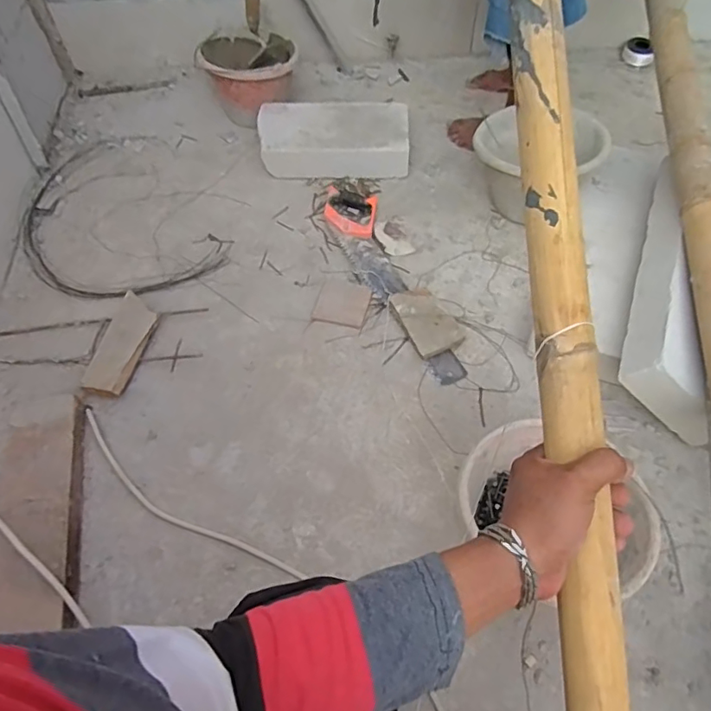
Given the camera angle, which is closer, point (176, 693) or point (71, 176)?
point (176, 693)

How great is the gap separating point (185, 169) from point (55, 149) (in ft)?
1.076

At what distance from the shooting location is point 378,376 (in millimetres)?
963

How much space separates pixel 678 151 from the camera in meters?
0.947

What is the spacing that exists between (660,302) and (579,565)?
0.606 metres

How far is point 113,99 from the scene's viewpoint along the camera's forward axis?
4.887 ft

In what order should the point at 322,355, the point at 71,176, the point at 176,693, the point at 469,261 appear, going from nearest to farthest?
the point at 176,693, the point at 322,355, the point at 469,261, the point at 71,176

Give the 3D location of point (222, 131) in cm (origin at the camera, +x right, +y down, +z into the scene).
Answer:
(-32.7, -55.2, 138.2)

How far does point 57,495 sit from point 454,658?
663 mm

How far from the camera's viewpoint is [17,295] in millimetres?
1083

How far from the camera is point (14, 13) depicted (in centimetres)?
125.5

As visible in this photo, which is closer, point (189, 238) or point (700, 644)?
point (700, 644)

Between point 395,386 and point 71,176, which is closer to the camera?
point 395,386

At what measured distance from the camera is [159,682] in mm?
275

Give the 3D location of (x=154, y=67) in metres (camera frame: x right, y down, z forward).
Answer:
(-0.526, -0.753, 1.481)

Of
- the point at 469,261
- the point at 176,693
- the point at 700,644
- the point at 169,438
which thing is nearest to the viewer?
the point at 176,693

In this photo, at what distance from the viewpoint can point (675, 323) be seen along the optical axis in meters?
0.798

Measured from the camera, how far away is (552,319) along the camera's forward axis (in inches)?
15.65

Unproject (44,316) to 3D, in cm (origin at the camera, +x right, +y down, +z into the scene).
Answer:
(-60.5, -7.4, 107.8)

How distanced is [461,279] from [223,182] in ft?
1.966

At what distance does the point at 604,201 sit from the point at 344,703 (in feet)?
3.492

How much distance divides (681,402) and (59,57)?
1.620 m

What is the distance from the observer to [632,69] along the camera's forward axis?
151.0 cm
